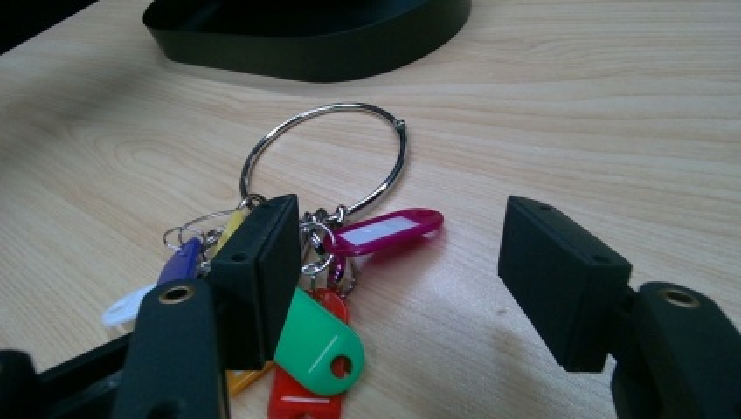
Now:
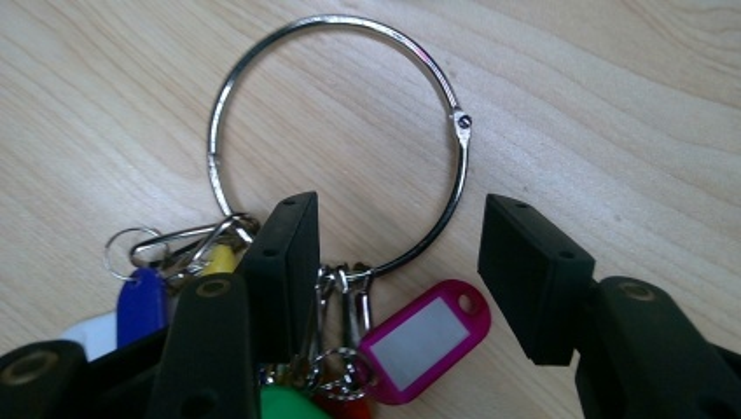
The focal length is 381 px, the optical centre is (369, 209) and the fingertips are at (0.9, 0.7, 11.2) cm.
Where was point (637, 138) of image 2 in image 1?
[527, 108]
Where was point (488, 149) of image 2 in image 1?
[422, 137]
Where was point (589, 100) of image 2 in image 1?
[486, 100]
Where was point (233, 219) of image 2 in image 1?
[249, 197]
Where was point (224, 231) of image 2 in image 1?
[244, 204]
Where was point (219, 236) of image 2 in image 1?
[239, 208]
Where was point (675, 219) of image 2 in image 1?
[579, 138]
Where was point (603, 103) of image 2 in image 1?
[496, 99]
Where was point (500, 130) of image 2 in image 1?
[429, 127]
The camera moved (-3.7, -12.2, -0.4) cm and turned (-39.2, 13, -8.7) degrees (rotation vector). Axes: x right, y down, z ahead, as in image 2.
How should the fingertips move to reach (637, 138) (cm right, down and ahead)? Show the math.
In image 1: (527, 108)
Lens distortion: small
With the camera's turn undone = (527, 108) rotated by (39.2, -13, 8.7) degrees = (532, -237)
Disparity in y = -237 - 138 = -375 px
Pixels from centre = -237 - 209 = -446 px
Depth = (focal length * move down - pixels from centre * move ahead) / disparity = (381 * (-12.2) - (-446) * (-0.4)) / (-375) = (-4648.2 - 178.4) / (-375) = -4826.6 / (-375) = 12.9 cm
Right of the camera = (x - centre x) * depth / focal length = (637 - 369) * 12.9 / 381 = 9.1 cm
Down from the camera = (y - centre y) * depth / focal length = (138 - 209) * 12.9 / 381 = -2.4 cm
Offset = (right, down, depth) - fingertips = (9.1, -2.4, 12.9) - (0.9, 0.7, 11.2) = (8.2, -3.1, 1.7) cm
Would closing now pinch that exact spot? no
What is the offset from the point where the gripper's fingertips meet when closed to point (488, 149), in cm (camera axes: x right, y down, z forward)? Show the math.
In image 1: (422, 137)
Lens distortion: small
With the camera's turn undone = (422, 137) rotated by (39.2, -13, 8.7) degrees = (379, -231)
Disparity in y = -231 - 149 = -380 px
Pixels from centre = -231 - 209 = -440 px
Depth = (focal length * move down - pixels from centre * move ahead) / disparity = (381 * (-12.2) - (-440) * (-0.4)) / (-380) = (-4648.2 - 176) / (-380) = -4824.2 / (-380) = 12.7 cm
Right of the camera = (x - centre x) * depth / focal length = (488 - 369) * 12.7 / 381 = 4.0 cm
Down from the camera = (y - centre y) * depth / focal length = (149 - 209) * 12.7 / 381 = -2.0 cm
Offset = (right, down, depth) - fingertips = (4.0, -2.0, 12.7) - (0.9, 0.7, 11.2) = (3.1, -2.7, 1.5) cm
Would closing now pinch that exact spot? no
